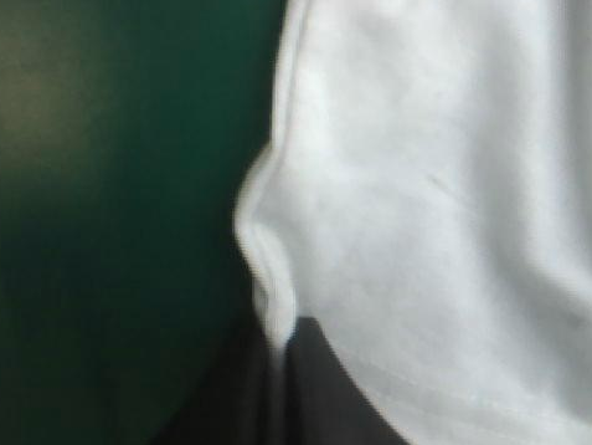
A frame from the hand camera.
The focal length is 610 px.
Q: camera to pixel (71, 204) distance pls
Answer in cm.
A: 10.9 cm
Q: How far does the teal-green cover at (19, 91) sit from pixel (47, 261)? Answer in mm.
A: 32 mm
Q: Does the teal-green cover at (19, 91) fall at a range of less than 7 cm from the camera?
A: no
